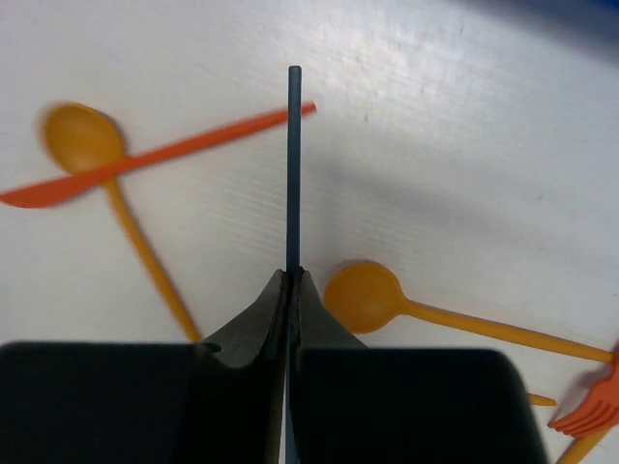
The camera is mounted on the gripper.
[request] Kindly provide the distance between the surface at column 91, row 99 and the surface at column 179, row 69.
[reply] 5.7 cm
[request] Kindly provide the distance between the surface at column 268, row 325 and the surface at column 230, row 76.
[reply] 15.7 cm
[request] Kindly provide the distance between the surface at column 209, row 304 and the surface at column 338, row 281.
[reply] 8.5 cm
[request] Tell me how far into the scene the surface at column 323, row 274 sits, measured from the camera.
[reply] 22.2 cm
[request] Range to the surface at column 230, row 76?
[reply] 20.1 cm
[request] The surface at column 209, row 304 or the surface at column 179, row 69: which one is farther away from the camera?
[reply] the surface at column 209, row 304
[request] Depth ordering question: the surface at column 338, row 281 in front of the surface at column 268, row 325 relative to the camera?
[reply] no
